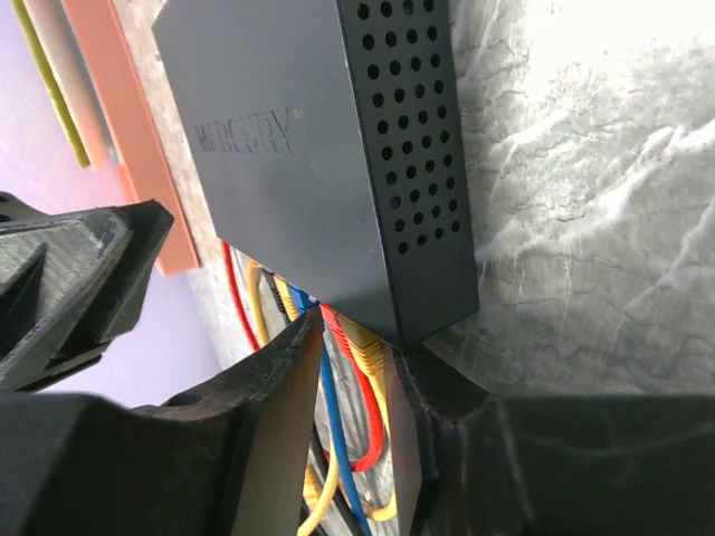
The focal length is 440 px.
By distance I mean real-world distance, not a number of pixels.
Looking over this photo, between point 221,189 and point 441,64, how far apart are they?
118 millimetres

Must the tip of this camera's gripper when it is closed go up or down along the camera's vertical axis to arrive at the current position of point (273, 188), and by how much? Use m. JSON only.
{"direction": "up", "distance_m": 0.041}

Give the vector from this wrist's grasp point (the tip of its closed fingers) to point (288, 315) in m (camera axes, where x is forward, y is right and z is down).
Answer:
(0.059, -0.031, 0.005)

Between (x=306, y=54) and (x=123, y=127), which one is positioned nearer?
(x=306, y=54)

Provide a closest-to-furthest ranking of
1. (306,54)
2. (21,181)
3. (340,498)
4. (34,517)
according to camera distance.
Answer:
(34,517) → (306,54) → (340,498) → (21,181)

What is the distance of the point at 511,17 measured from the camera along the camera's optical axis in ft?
0.248

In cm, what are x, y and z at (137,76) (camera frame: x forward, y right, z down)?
(40.9, -21.5, -17.8)

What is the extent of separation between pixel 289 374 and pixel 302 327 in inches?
1.28

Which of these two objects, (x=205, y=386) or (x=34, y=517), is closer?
(x=34, y=517)

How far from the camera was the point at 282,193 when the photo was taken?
0.406 ft

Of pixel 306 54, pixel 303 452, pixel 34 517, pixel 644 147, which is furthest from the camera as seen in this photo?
pixel 303 452

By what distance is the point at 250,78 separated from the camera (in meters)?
0.112

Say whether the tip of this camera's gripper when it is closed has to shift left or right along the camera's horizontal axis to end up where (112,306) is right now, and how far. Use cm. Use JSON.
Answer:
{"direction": "left", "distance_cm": 10.8}

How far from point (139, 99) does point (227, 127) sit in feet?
1.120

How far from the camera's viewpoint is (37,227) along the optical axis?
164mm

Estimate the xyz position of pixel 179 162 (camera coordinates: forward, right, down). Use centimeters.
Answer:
(38.4, -16.4, -9.1)

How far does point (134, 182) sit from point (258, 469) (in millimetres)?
436

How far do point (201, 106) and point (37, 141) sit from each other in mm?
564

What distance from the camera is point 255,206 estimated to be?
148 millimetres

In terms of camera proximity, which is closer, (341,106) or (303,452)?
(341,106)

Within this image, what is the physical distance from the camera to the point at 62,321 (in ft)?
0.543

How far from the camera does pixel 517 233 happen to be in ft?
0.300

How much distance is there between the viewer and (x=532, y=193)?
8.5 centimetres

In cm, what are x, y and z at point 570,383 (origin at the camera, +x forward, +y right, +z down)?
(9.3, 4.4, 2.5)

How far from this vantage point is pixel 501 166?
8.9cm

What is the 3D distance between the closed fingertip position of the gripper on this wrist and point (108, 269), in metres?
0.096

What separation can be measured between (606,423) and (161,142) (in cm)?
47.5
